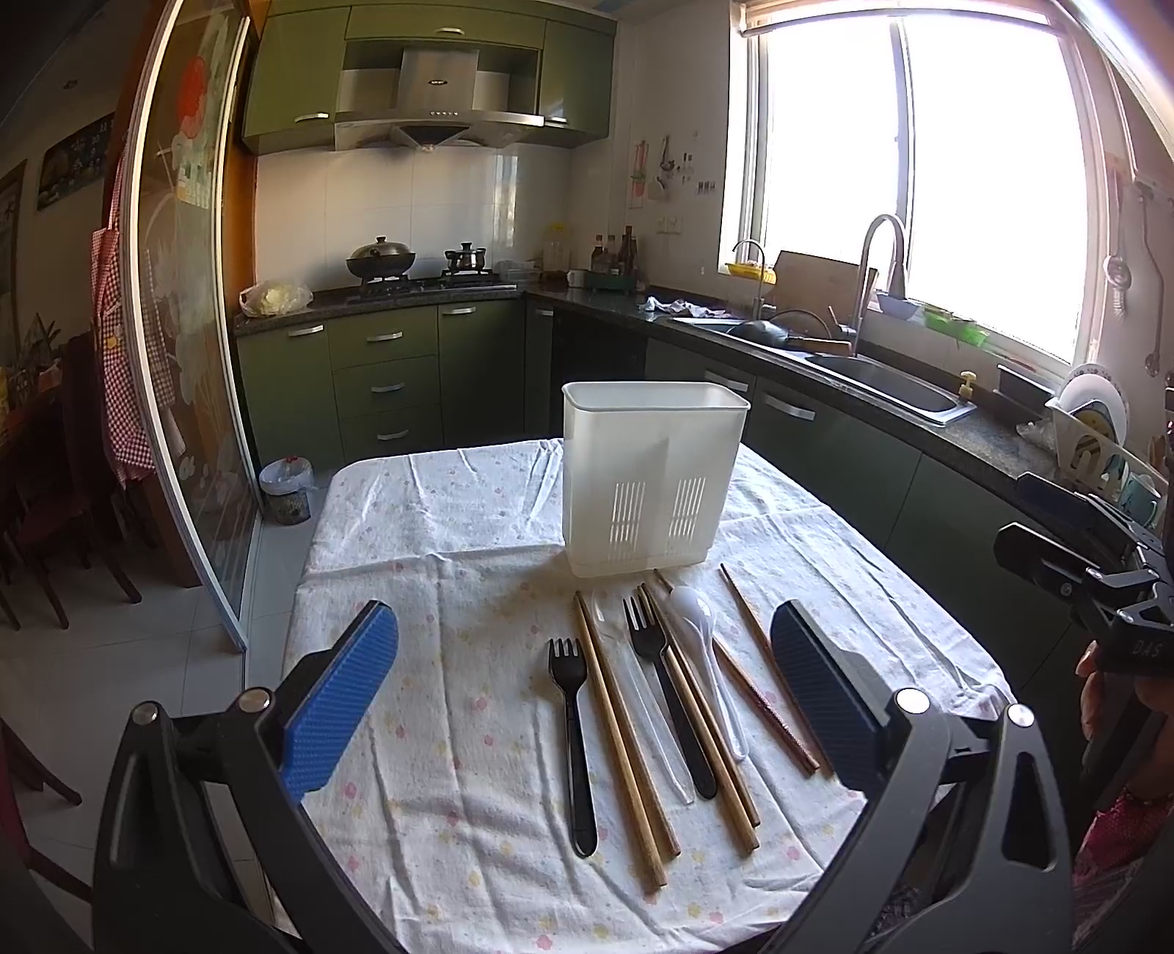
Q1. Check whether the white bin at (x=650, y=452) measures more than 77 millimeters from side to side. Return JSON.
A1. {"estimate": true}

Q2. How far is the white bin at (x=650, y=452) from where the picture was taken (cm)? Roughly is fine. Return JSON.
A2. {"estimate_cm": 34}

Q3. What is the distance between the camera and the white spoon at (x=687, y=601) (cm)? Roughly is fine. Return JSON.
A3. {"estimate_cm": 35}

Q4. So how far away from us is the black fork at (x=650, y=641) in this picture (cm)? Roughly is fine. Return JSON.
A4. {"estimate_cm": 32}

